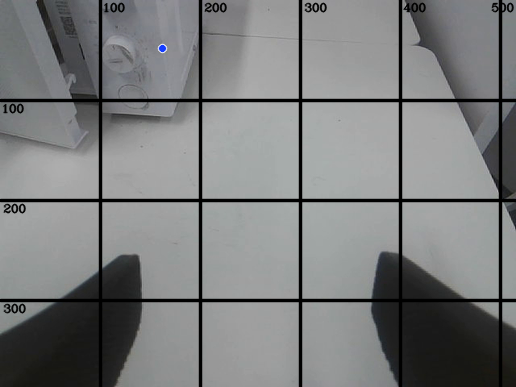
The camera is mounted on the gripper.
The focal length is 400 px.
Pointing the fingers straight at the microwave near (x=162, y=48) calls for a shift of 3.9 in left and 1.8 in up.
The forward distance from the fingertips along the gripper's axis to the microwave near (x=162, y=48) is 14.7 in.
